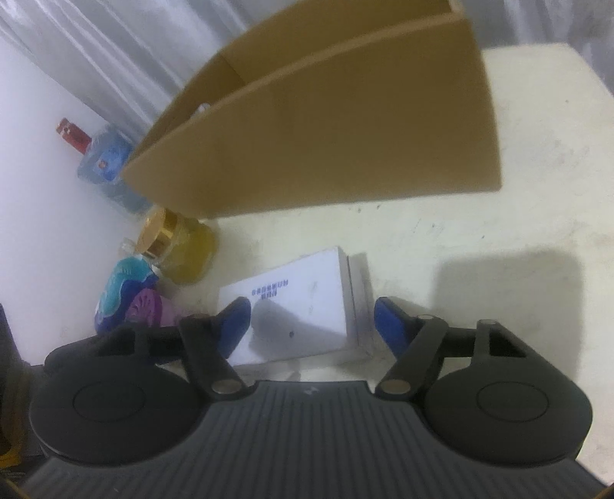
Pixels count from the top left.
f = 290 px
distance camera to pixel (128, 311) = 24 centimetres
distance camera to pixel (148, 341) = 7 centimetres
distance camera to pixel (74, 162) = 86 centimetres
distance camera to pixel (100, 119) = 87 centimetres
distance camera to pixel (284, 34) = 36 centimetres
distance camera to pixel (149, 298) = 22 centimetres
